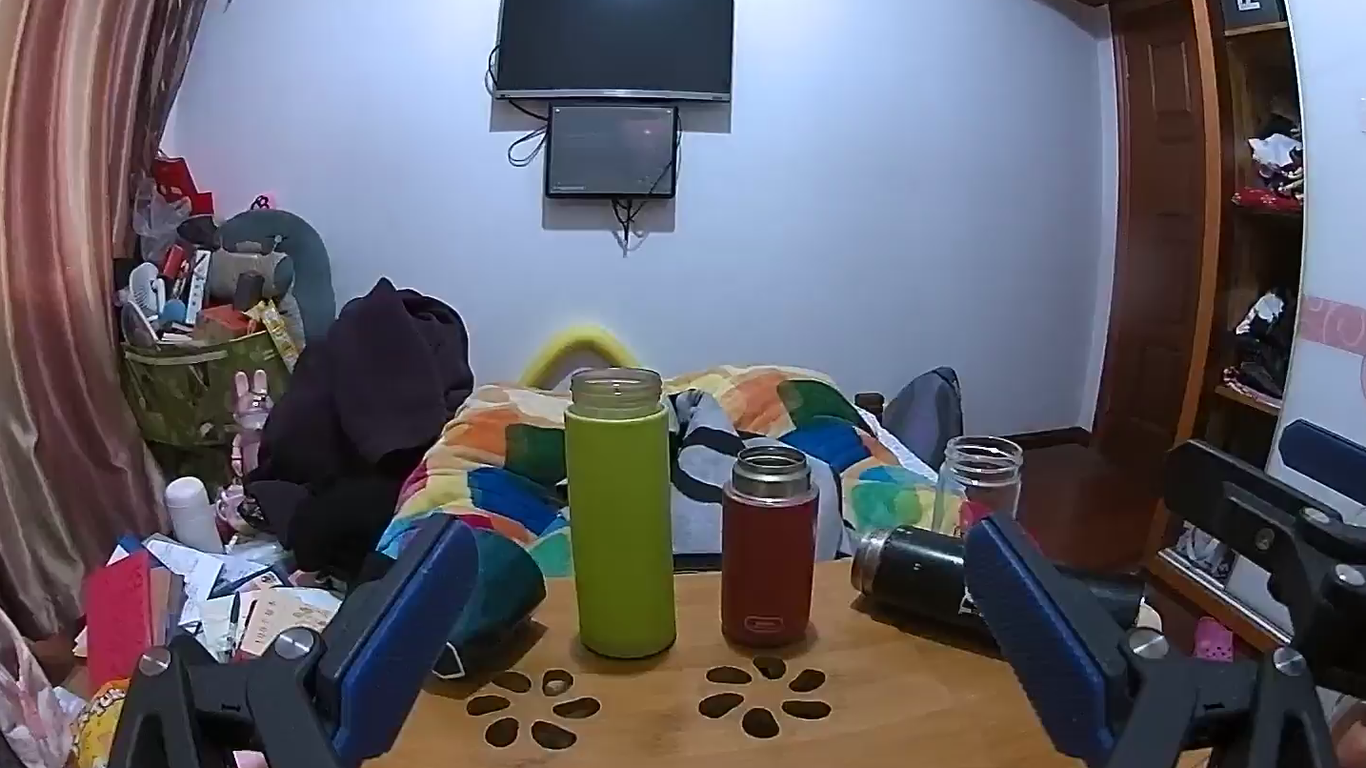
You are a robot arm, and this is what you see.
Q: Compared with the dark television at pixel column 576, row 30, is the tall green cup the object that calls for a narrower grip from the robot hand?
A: yes
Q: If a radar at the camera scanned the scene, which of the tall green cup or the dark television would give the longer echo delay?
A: the dark television
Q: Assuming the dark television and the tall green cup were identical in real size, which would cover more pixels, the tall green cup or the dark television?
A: the tall green cup
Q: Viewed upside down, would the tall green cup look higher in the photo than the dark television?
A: yes
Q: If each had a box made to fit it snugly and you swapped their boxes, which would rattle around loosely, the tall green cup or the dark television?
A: the tall green cup
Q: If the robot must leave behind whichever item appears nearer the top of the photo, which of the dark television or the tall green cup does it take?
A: the tall green cup
